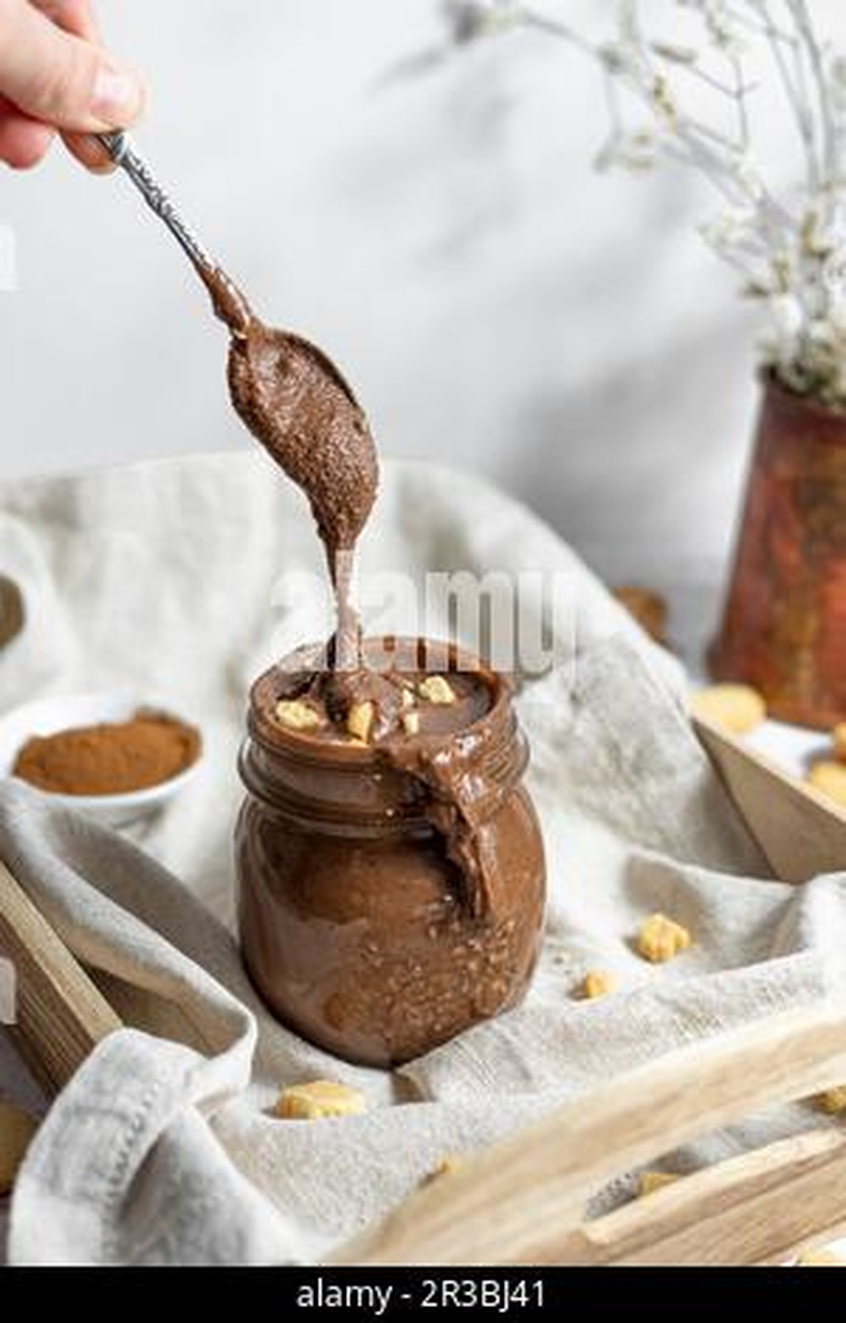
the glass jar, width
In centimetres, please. 7.3 cm
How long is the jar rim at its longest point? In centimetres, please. 6.1 cm
